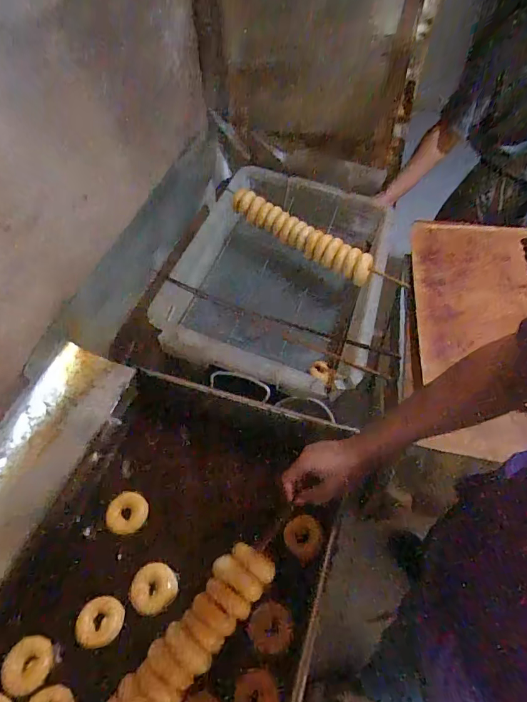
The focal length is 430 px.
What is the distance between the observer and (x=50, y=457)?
788 mm

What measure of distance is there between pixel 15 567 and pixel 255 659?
0.424 m

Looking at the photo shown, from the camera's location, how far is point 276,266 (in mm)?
1106

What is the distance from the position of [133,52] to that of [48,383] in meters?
0.597

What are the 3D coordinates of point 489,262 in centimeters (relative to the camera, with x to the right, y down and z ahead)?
(62.3, -24.5, 118.4)

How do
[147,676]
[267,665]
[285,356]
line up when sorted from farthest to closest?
[285,356]
[267,665]
[147,676]

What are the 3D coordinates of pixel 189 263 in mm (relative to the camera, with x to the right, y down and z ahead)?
(-197, -235, 1146)

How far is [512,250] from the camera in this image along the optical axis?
3.832 feet

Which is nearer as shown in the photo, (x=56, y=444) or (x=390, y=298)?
(x=56, y=444)

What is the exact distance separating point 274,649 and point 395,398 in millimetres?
594

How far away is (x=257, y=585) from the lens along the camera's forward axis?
64.4cm

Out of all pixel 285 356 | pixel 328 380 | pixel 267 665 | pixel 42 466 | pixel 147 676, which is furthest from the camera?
pixel 285 356

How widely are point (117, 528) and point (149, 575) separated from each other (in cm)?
10.5

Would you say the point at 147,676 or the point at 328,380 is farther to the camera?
the point at 328,380

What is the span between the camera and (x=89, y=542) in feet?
2.559

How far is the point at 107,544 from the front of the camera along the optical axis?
2.605 ft

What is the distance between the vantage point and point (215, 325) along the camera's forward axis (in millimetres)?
1045

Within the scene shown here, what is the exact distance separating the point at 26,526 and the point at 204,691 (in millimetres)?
395

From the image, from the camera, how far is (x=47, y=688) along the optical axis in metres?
0.666

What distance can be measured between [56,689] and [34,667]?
5.3 centimetres

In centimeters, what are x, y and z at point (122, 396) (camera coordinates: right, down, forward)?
(-28.6, 9.2, 87.0)

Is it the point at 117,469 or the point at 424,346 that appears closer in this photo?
the point at 117,469

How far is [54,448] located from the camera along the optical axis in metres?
0.795
